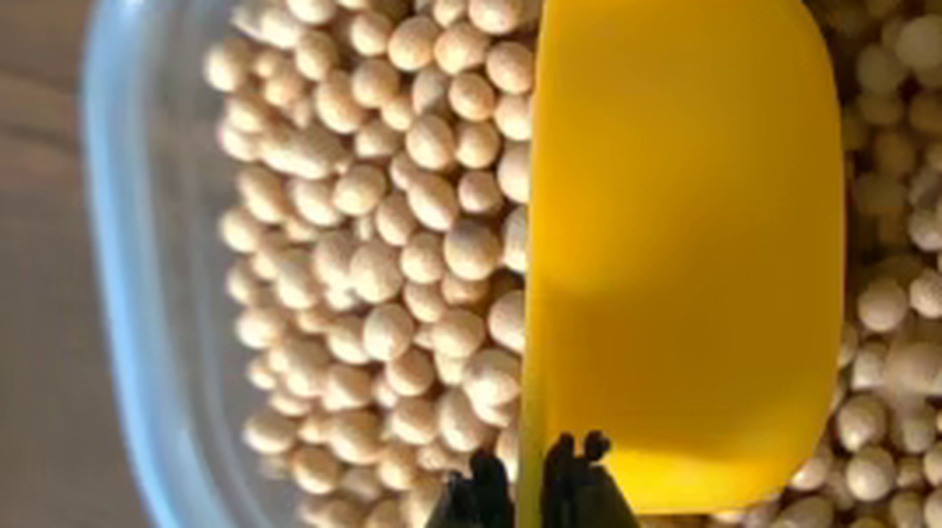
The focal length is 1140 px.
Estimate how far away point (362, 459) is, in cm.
16.0
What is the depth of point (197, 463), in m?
0.161
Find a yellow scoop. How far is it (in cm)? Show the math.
Location: (688, 236)
Endpoints: (528, 243), (843, 257)
Apparent size = √((843 - 528)² + (257 - 243)²) = 315 px
Actual size ≈ 3.2 cm
Depth = focal length × actual size / apparent size = 1140 × 3.2 / 315 = 11.6 cm
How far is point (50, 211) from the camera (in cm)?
27.4
